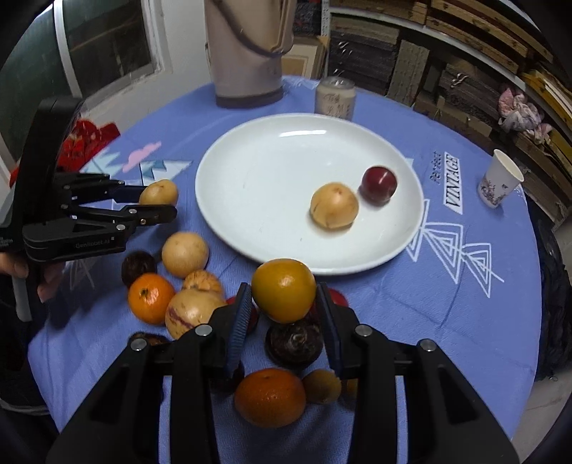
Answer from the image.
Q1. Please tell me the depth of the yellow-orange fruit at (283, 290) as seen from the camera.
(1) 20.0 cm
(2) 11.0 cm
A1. (2)

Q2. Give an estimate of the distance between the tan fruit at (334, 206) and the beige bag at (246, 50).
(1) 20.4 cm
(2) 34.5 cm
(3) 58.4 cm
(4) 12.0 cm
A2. (2)

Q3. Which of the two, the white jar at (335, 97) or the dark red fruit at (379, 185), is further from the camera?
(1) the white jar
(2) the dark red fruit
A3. (1)

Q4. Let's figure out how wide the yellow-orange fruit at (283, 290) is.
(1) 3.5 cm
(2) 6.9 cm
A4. (1)

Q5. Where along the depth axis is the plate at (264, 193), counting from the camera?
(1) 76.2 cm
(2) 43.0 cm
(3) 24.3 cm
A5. (3)

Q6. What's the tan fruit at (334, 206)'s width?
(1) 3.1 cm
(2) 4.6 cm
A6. (2)

